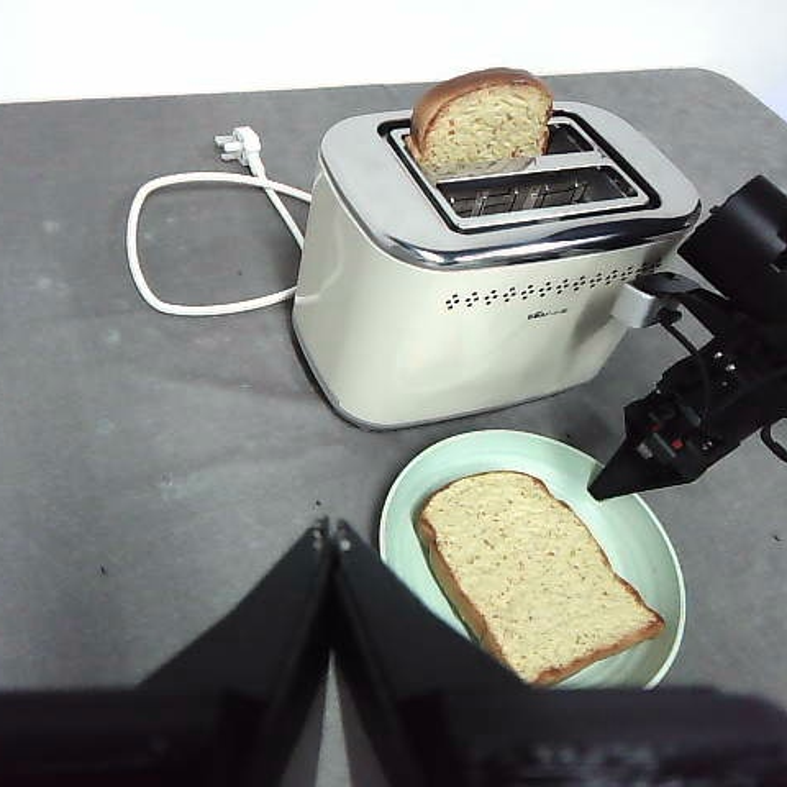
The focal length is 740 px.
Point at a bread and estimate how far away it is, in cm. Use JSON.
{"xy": [523, 573], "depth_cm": 47.0}
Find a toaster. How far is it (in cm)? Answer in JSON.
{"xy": [454, 295], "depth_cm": 44.4}
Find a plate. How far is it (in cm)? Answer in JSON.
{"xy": [622, 523], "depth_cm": 51.4}
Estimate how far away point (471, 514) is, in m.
0.498
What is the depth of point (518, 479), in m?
0.521
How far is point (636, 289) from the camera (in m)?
0.471
